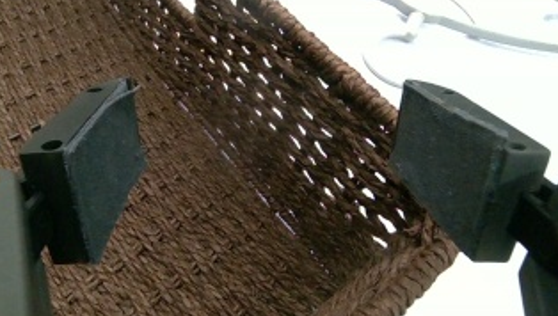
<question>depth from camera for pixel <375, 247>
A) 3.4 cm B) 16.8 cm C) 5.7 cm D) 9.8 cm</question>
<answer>B)</answer>
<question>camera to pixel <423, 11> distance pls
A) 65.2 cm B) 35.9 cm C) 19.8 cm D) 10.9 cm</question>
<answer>B)</answer>
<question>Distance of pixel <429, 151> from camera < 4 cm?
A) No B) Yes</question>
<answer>A)</answer>
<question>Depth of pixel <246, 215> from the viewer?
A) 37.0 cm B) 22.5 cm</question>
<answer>B)</answer>
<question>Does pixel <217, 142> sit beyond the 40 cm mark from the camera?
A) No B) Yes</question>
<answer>A)</answer>
